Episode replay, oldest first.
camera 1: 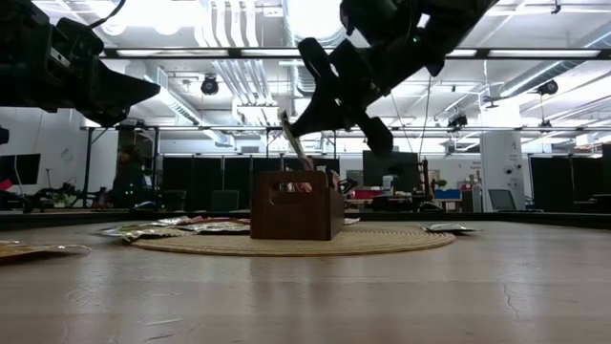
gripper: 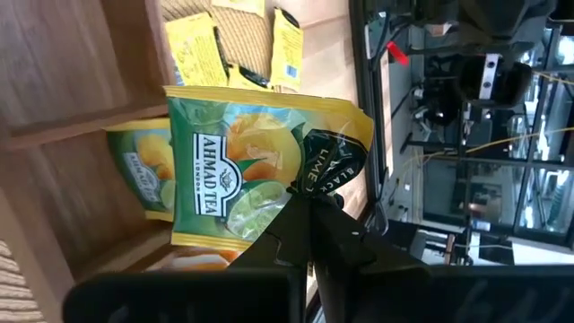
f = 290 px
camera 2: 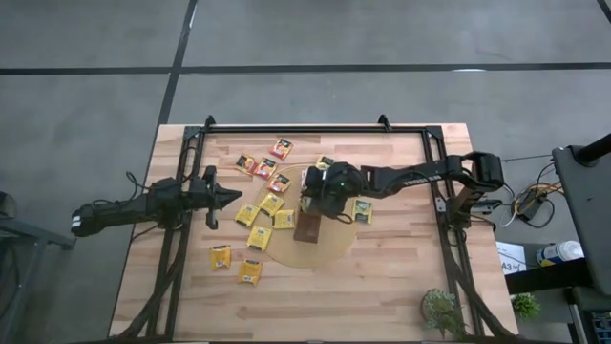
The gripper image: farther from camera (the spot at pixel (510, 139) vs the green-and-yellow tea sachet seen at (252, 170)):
spot at pixel (510, 139)
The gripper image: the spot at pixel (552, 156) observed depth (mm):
3155
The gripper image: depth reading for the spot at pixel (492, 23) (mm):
238
